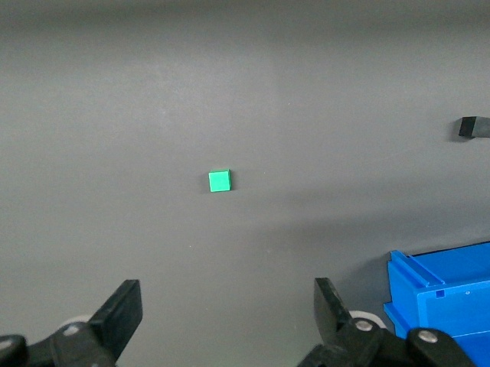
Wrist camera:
Q1. sideways move needed to align with the green cube? Measure in inches. Digits only. Positive means right.
A1. -1.6

Q2. Do I correct left or right to get aligned with the blue bin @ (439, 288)?
A2. right

Q3. what's the forward distance to the blue bin from the fingertips along the gripper's axis
Measure in inches. Digits only.
A3. 10.9

Q4. How far should the end effector advance along its axis to be level with the green cube? Measure in inches. Digits only.
A4. 15.2

